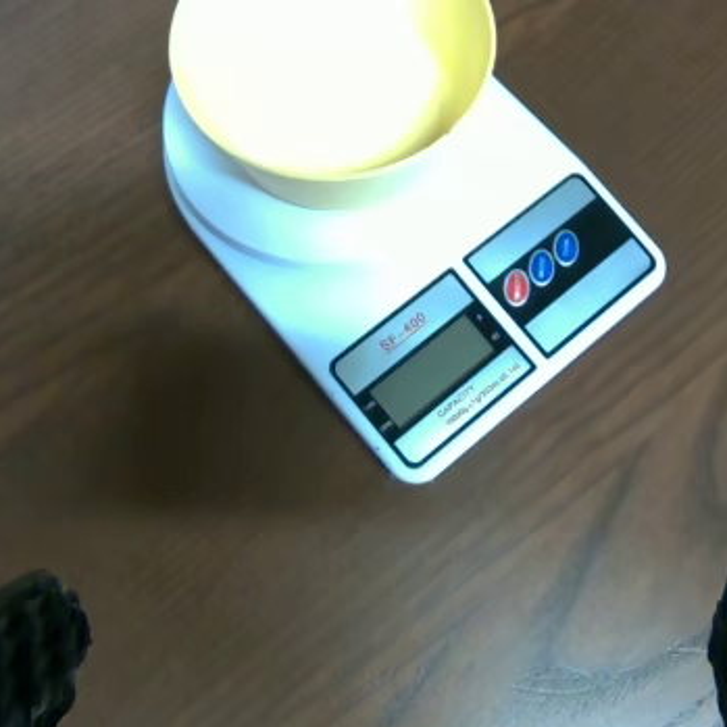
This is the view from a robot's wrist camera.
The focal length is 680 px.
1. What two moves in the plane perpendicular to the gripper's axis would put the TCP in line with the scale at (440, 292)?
1.7 centimeters to the right; 2.2 centimeters down.
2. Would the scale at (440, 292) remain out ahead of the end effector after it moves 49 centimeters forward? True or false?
False.
